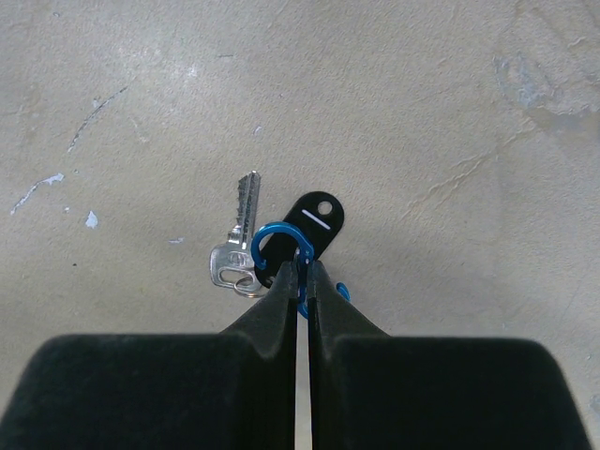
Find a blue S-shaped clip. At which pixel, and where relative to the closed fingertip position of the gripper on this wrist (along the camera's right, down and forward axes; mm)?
(279, 240), offset (-10, -11, 3)

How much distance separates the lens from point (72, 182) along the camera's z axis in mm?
152

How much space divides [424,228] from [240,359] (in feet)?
0.44

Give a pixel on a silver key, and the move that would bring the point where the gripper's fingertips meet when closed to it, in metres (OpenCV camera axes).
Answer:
[241, 233], offset (-0.026, -0.014, 0.008)

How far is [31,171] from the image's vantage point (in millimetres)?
150

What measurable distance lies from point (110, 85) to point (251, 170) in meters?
0.06

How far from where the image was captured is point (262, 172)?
5.93 inches

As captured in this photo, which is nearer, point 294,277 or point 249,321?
point 249,321

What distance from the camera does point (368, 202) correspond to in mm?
154

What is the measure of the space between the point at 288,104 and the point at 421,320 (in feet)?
0.37

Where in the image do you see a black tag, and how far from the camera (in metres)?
(318, 222), 0.155 metres

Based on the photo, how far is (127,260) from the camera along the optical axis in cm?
16.2

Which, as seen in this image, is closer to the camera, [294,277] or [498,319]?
[294,277]

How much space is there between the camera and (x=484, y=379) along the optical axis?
0.03m

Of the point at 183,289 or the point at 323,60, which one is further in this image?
the point at 183,289

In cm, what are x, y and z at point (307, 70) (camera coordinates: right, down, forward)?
(0.0, -6.0, 14.0)

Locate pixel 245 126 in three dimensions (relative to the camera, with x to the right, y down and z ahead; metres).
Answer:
(-0.024, -0.041, 0.145)

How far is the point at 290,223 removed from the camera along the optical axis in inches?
6.06

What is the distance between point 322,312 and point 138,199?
10.3cm

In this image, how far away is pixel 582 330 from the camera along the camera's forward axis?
0.563 feet
